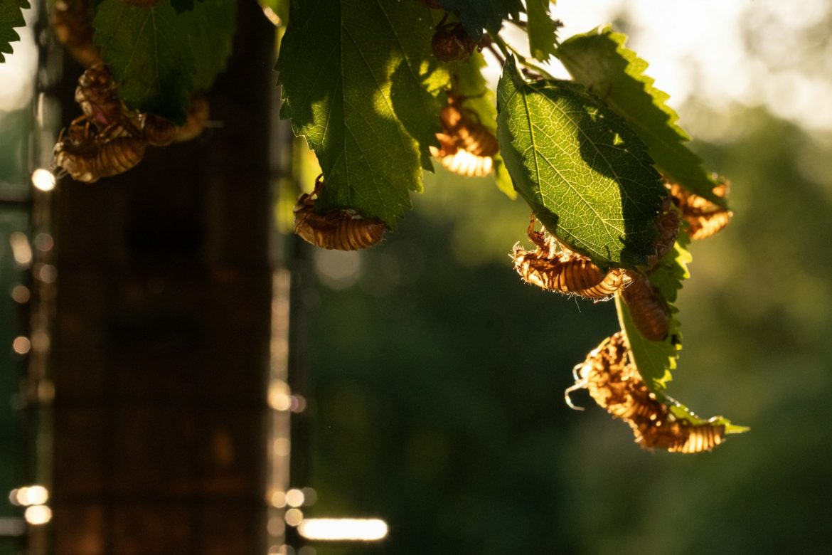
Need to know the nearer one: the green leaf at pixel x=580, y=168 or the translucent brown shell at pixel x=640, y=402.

the green leaf

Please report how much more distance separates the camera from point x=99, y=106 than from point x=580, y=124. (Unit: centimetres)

5.2 cm

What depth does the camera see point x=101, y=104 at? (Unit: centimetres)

29.2 cm

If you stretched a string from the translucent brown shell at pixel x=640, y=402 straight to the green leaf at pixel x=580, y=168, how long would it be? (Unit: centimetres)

8.1 cm

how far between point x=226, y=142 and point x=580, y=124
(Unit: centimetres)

22.4 cm

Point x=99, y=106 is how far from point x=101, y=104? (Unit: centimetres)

0.1 cm

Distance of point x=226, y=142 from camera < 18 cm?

nope

